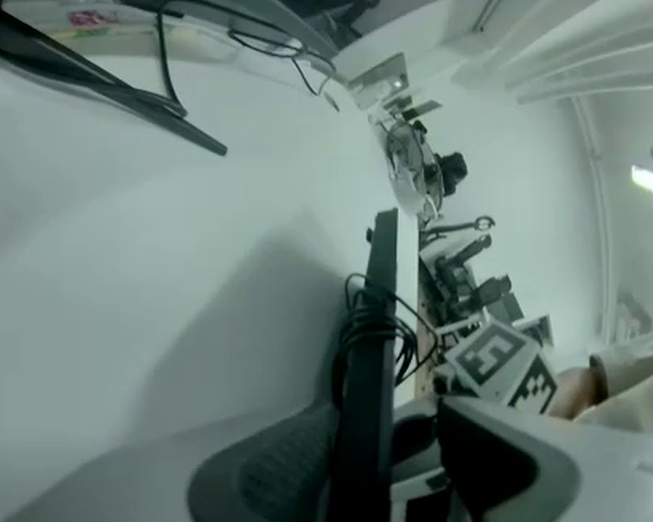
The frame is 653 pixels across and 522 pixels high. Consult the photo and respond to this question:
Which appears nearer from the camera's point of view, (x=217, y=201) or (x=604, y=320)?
(x=217, y=201)

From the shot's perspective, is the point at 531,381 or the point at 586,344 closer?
the point at 531,381

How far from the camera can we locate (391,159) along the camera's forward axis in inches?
36.66

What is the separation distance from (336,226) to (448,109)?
312.0 centimetres

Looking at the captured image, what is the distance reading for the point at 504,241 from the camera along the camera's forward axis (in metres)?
2.883

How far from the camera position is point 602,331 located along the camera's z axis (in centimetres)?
277.4

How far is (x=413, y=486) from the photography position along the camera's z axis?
11.9 cm

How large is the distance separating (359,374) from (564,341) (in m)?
5.802

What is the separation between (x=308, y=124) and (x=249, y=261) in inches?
12.62

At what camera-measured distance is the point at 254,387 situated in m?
0.150

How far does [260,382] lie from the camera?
0.155 m

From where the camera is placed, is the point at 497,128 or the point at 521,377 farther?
the point at 497,128

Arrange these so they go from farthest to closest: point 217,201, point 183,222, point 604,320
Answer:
point 604,320
point 217,201
point 183,222

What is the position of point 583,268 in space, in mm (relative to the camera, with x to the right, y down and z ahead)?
(4096, 18, 2504)

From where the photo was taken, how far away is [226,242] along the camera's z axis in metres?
0.186

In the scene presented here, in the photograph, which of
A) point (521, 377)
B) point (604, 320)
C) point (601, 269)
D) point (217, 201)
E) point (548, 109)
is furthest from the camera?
point (604, 320)

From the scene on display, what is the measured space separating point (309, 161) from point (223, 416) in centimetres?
32.9

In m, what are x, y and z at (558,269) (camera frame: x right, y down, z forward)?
(3.626, 0.064, 2.701)

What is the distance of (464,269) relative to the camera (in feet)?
10.056

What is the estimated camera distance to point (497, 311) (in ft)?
8.810

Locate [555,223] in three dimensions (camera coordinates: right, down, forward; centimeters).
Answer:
(322.8, -63.5, 247.8)

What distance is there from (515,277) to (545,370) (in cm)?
403.4

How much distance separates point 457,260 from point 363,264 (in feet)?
10.394
